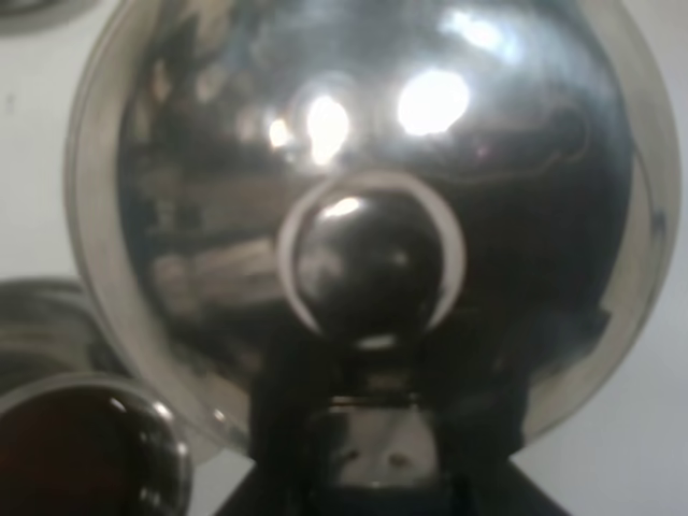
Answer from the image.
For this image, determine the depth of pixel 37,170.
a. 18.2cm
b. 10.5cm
a. 18.2cm
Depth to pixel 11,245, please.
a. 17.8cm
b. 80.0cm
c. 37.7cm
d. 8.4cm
a. 17.8cm
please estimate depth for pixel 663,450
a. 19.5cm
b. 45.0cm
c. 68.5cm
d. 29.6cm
d. 29.6cm
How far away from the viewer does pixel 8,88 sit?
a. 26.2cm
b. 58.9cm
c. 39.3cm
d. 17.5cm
d. 17.5cm
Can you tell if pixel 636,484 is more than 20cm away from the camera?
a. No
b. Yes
b. Yes
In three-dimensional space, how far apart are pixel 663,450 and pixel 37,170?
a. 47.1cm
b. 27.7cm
b. 27.7cm
